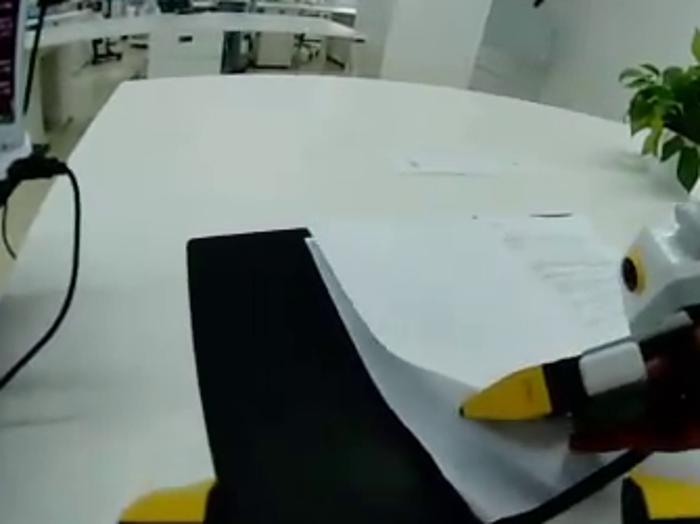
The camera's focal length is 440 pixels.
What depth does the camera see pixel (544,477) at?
It's roughly 22.1cm from the lens.
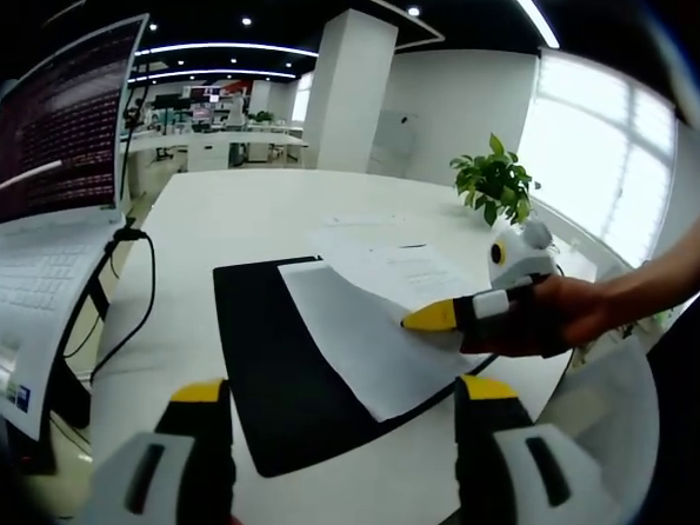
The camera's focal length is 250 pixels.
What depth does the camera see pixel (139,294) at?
It's roughly 27.2cm from the lens.
